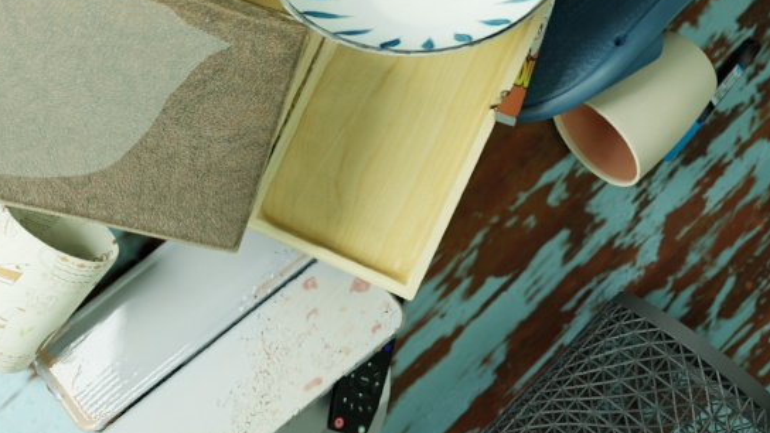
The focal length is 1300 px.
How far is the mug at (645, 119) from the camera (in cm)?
98.0
